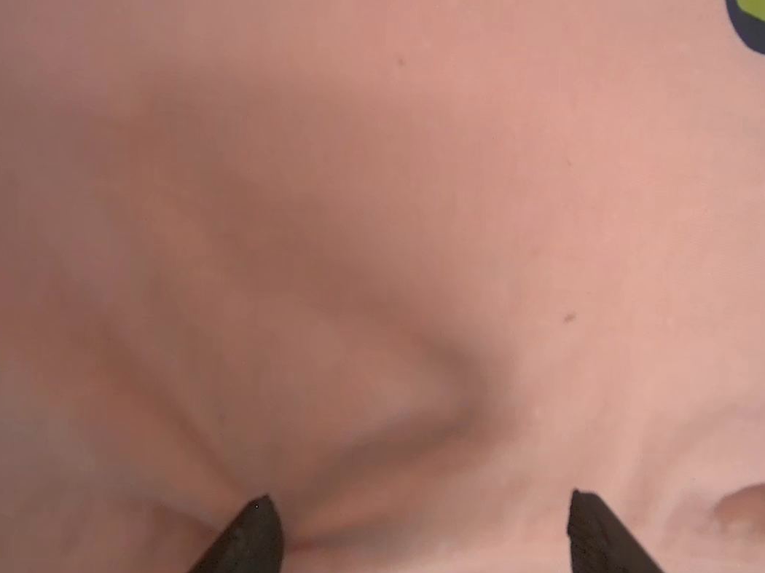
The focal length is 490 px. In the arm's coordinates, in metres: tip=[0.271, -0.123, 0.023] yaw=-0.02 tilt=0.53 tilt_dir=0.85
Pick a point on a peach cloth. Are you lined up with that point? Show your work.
Peach cloth: at (275, 155)
Spot straight below the gripper: (397, 491)
Offset right in the image ≈ -0.024 m
Offset up in the image ≈ 0.067 m
Image right, in the arm's axes = (cos(yaw), sin(yaw)) = (cos(-0.02), sin(-0.02)) = (1.000, -0.020)
Image up, in the arm's axes = (-sin(yaw), cos(yaw)) = (0.020, 1.000)
Move = offset right × image right + offset up × image up = -0.024 × (1.000, -0.020) + 0.067 × (0.020, 1.000) = (-0.023, 0.067) m
Target = tip + move = (0.271, -0.123) + (-0.023, 0.067) = (0.248, -0.056) m
Length of the move = √((-0.023)² + 0.067²) = 0.071 m
Lined up (within 0.02 m)? 0.071 ≥ 0.02, so no
